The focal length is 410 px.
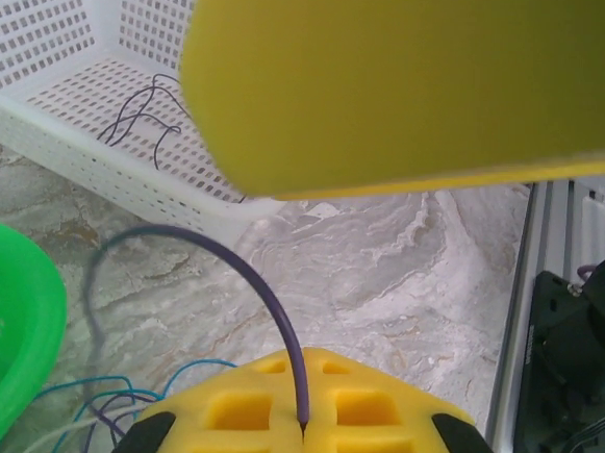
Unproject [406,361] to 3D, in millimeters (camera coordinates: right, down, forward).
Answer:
(84, 109, 331)

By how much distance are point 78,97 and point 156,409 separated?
17.61 inches

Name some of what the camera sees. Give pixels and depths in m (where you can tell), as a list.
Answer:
- white basket (53, 135): 0.251 m
- purple wire (261, 292)
- thin dark wire (140, 116)

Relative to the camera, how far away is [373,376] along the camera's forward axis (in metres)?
0.077

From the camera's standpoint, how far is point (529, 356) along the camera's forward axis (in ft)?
1.177

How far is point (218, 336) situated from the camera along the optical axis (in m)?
0.305

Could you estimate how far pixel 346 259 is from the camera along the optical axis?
38.3 centimetres

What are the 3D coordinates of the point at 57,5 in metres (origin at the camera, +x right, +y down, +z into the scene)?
(-0.256, -0.231, 0.415)

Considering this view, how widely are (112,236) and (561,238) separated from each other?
486 millimetres

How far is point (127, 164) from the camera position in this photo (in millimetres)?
249

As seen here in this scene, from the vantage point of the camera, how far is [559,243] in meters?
0.477

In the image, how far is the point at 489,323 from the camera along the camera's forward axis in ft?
1.239

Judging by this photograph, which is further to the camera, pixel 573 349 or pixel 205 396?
pixel 573 349

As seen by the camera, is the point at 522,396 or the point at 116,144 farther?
the point at 116,144

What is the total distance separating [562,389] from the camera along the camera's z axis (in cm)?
34.0

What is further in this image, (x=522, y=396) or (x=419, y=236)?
(x=419, y=236)

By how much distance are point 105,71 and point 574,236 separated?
1.924 ft

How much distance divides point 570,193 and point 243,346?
492 millimetres
